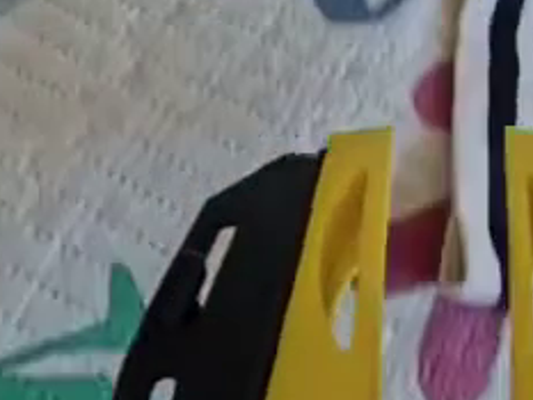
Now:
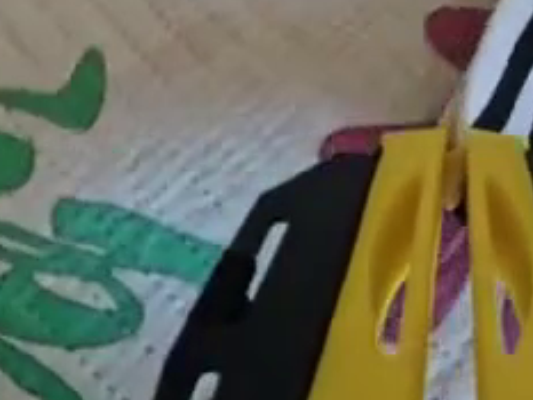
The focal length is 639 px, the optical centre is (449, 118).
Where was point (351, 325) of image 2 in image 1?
moved
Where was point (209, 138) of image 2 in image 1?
hidden
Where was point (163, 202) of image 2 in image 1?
hidden
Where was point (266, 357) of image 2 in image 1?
on the gripper
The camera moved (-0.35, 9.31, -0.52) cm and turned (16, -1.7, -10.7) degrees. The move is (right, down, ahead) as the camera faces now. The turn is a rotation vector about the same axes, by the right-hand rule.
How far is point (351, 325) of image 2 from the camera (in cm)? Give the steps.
Match in image 1: it moved, so can't triangulate
Depth ≈ 8.2 cm
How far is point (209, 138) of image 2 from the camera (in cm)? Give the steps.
Match in image 1: hidden, so can't triangulate
Depth ≈ 17.4 cm
